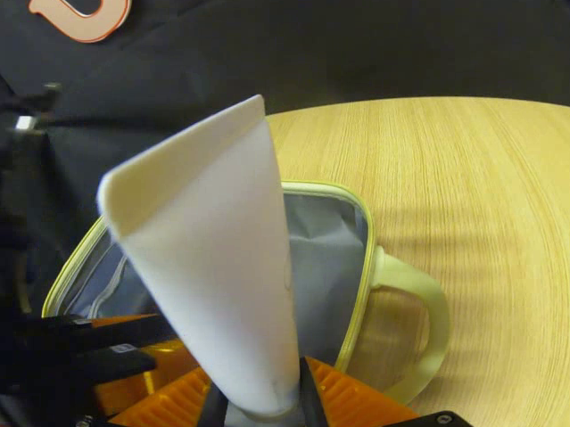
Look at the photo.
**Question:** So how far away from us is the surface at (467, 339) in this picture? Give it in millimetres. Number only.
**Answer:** 181

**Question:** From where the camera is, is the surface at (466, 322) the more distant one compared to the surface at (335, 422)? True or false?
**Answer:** true

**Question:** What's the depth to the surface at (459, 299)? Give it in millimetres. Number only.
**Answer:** 209

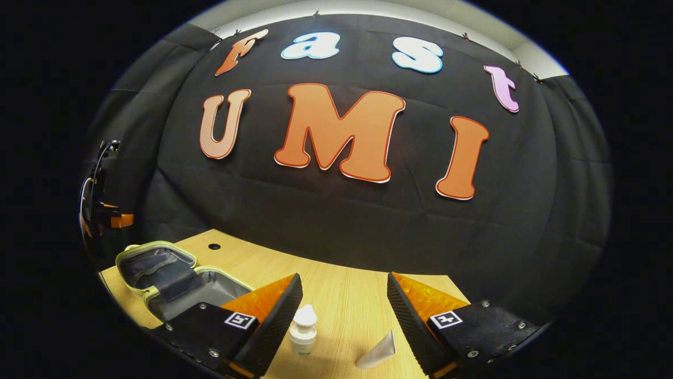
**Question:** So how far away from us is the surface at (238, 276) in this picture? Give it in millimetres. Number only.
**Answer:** 436

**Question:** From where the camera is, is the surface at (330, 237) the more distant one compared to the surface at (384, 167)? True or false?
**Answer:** true

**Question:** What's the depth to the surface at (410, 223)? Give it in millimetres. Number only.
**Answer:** 523

